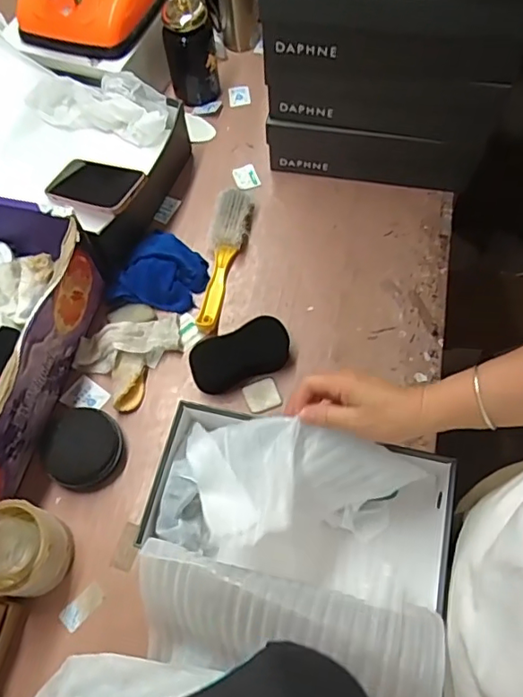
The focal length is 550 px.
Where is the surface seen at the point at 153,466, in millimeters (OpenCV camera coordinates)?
(-129, 141, 665)

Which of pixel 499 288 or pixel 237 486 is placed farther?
pixel 499 288

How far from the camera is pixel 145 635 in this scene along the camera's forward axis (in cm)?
57.5

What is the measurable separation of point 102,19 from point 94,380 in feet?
1.70

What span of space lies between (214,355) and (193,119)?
0.43m

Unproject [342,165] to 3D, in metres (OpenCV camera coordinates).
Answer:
(0.119, -0.269, 0.816)

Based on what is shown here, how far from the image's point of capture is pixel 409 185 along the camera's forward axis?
826 mm

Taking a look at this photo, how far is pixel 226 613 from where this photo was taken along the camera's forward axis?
50.5 cm

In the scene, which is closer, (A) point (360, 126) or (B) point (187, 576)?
(B) point (187, 576)

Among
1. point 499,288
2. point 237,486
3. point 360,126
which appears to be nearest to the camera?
point 237,486

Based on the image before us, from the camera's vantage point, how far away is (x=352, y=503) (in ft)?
1.84

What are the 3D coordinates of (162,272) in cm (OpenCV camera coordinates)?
(-13.3, -10.2, 74.8)

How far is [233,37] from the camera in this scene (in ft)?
3.17

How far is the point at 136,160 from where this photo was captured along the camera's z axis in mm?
825

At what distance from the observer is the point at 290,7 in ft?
2.02

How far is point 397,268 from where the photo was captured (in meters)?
0.76

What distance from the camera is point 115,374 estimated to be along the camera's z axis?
0.70 metres

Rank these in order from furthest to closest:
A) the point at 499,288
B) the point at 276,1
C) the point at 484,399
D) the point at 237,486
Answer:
1. the point at 499,288
2. the point at 276,1
3. the point at 237,486
4. the point at 484,399

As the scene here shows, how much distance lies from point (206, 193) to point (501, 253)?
0.90m

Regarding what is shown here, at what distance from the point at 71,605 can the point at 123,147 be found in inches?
24.10

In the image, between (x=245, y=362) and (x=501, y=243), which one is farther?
(x=501, y=243)

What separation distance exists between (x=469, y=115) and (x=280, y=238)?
28.9 cm

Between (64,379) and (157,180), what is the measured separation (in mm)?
323
